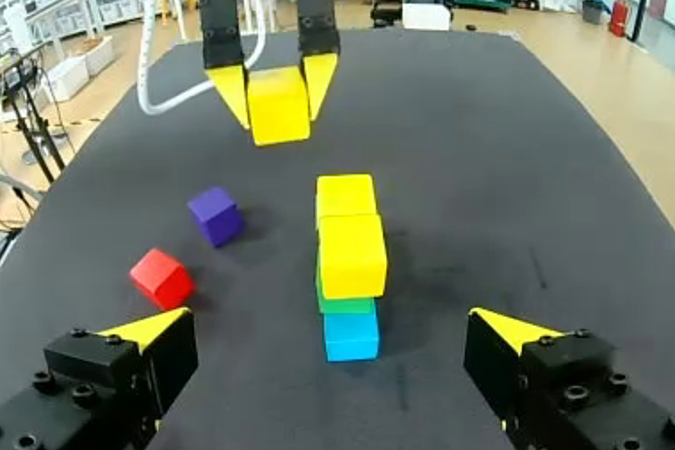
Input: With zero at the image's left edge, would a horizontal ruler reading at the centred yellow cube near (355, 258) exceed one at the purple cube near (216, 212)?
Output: yes
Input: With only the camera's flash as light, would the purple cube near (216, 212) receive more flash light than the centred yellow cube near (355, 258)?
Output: no
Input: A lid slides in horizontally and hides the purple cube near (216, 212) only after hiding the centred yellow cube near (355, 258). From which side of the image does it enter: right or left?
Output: right
